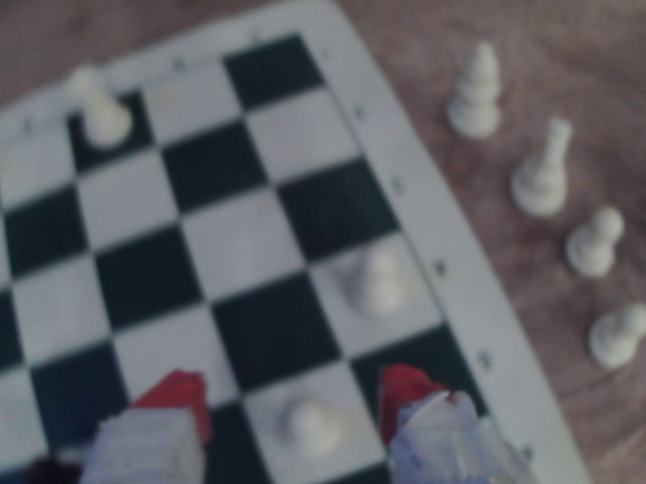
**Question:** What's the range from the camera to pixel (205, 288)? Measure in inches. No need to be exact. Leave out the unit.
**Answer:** 9

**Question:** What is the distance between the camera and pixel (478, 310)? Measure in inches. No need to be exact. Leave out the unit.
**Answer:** 9

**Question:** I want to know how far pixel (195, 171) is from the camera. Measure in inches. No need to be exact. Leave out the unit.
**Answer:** 10

